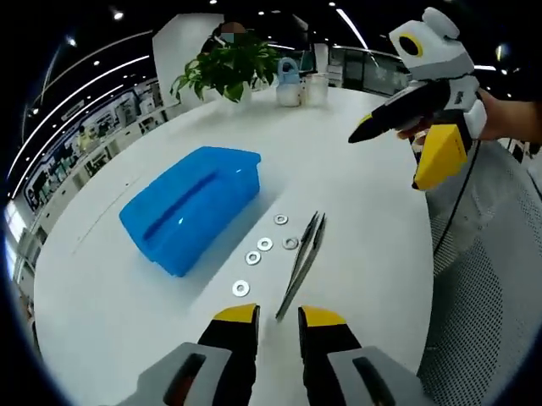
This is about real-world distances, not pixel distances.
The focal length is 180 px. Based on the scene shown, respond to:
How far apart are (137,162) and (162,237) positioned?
0.409 meters

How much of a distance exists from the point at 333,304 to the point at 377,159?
27.6 centimetres

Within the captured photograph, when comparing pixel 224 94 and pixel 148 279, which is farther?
pixel 224 94

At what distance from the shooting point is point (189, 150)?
0.374 m

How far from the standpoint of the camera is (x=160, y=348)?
0.106 meters

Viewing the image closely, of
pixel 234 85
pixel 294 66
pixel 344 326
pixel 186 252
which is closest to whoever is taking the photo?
pixel 344 326

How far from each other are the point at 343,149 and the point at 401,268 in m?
0.251

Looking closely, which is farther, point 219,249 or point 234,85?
point 234,85

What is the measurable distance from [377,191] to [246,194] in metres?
0.179

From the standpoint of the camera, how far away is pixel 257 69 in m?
0.433

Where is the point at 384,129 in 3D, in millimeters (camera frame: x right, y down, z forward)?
(122, -105, 166)

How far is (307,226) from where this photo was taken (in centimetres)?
18.9

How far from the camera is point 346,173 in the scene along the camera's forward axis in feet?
0.848

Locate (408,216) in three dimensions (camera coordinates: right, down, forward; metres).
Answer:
(0.167, -0.002, 0.192)

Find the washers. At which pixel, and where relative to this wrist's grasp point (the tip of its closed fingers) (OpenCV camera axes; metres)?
[264,244], offset (-0.020, -0.031, 0.067)

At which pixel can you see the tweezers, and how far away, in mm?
(300, 259), 168 mm

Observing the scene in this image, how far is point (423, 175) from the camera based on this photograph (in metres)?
0.072

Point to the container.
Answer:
(191, 207)

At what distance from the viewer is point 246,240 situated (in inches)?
7.37

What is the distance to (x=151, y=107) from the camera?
195.7cm
